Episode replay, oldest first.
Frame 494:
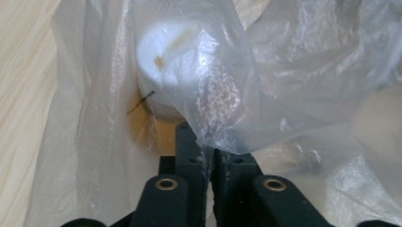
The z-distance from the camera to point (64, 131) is 25.2 centimetres.
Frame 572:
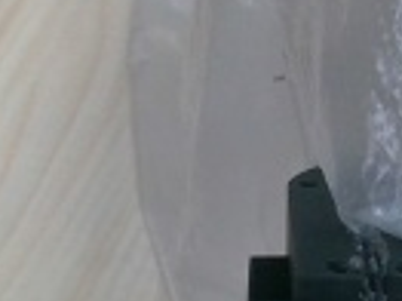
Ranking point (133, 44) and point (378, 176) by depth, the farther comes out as point (133, 44).
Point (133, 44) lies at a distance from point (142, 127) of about 4.0 centimetres.
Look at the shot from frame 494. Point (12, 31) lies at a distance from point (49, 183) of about 19.4 centimetres.
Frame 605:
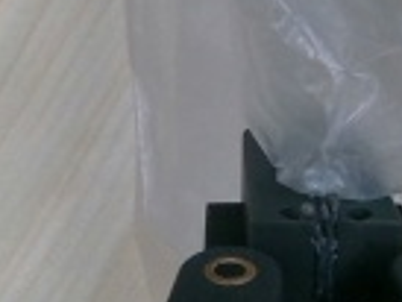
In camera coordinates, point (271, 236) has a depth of 8.5 centimetres.
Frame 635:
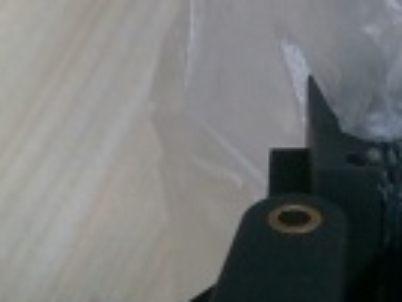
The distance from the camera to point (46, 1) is 19.6 centimetres.
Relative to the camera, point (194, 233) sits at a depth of 17.9 centimetres.
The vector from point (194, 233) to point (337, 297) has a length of 11.7 centimetres.
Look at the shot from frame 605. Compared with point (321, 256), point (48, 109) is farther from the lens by 13.5 centimetres.
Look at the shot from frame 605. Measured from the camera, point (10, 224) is 20.9 centimetres away.
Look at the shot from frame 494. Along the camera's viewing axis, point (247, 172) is 8.0 centimetres out.
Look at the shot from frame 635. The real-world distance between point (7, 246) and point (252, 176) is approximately 6.8 centimetres.
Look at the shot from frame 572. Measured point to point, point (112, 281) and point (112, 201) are 3.1 centimetres apart.
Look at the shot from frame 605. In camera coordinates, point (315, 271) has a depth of 8.4 centimetres.
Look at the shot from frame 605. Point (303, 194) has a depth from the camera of 9.4 centimetres.
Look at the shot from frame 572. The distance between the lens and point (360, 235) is 9.3 centimetres.
